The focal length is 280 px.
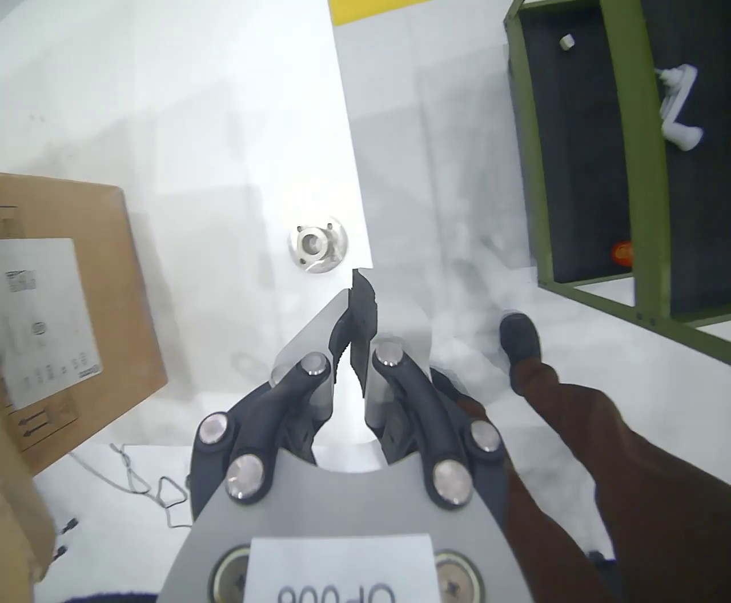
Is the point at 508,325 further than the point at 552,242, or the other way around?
the point at 508,325

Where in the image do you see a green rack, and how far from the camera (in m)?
(634, 172), 0.359 m

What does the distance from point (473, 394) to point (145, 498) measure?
160.7 centimetres

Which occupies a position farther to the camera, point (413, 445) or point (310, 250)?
point (310, 250)

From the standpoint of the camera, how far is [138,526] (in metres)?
1.327

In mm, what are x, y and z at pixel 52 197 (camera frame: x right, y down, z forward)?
(-248, -78, 210)

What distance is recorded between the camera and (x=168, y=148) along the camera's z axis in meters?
0.273

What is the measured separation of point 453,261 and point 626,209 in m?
0.432

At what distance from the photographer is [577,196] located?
618 mm

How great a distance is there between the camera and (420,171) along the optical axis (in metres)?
0.793

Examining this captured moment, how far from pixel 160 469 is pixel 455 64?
6.284 ft

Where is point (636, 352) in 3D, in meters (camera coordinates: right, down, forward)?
(0.871, 0.185, 0.768)

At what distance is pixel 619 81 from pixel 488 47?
1.677 feet

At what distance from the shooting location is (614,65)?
34.2 cm

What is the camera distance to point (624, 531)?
325mm

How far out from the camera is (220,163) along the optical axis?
0.874ft

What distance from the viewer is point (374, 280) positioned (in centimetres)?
10.5

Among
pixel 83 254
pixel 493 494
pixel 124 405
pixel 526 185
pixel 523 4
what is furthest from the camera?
pixel 526 185
